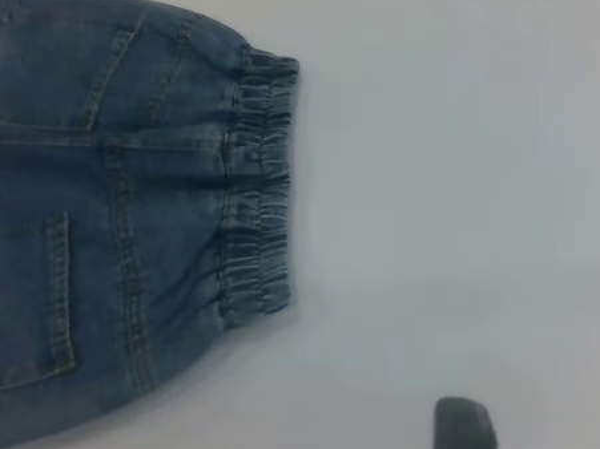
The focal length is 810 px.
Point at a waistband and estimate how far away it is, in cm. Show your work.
Location: (258, 185)
Edge pixels: (225, 186), (289, 189)
Span in pixels = √((289 − 225)² + (189 − 186)²) = 64 px
Physical span ≈ 4.1 cm
Distance from the camera = focal length × physical span / span in pixels = 810 × 4.1 / 64 = 51.9 cm
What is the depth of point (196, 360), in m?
0.458
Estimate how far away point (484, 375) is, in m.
0.457
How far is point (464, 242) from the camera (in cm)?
50.8
